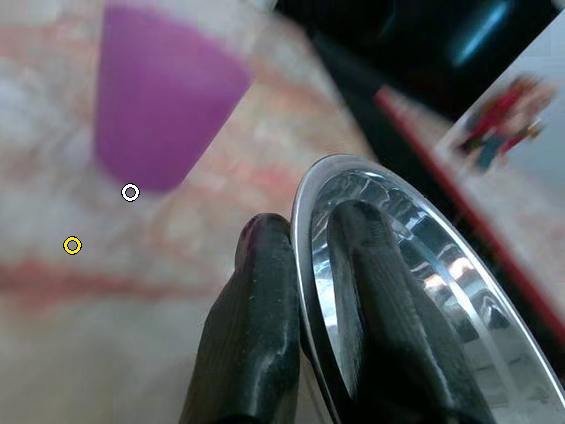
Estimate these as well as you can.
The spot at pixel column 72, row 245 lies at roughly 16 cm from the camera.
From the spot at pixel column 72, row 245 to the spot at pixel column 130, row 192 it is 5 cm.
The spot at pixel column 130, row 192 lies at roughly 20 cm from the camera.
